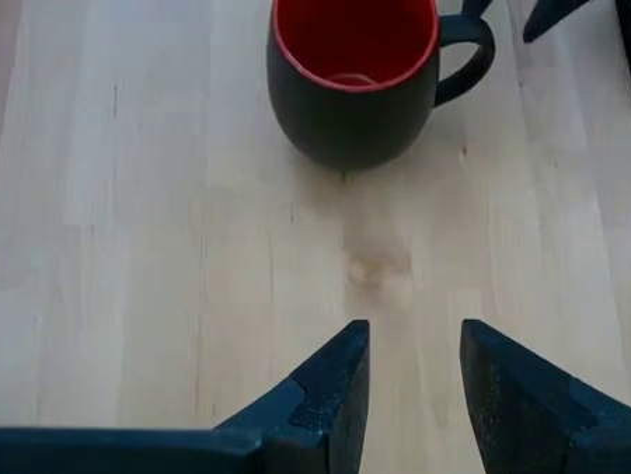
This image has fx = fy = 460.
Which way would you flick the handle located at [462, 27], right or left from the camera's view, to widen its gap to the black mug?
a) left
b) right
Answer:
b)
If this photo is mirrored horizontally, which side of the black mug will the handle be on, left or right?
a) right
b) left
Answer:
b)
